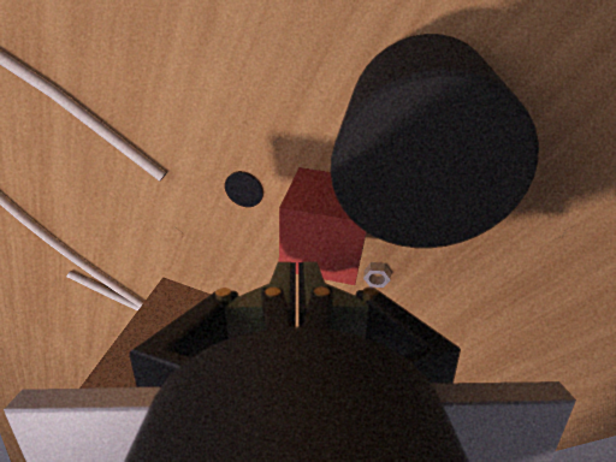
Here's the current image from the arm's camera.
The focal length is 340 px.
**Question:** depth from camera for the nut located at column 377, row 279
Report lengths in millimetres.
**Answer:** 194 millimetres

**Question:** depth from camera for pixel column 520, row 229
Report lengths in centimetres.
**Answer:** 16.0 centimetres

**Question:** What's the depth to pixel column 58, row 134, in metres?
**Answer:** 0.182 metres

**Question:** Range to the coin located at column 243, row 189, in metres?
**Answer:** 0.176 metres

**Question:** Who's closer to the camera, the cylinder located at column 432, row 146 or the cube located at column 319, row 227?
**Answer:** the cylinder

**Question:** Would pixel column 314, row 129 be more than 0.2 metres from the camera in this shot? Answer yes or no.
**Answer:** no

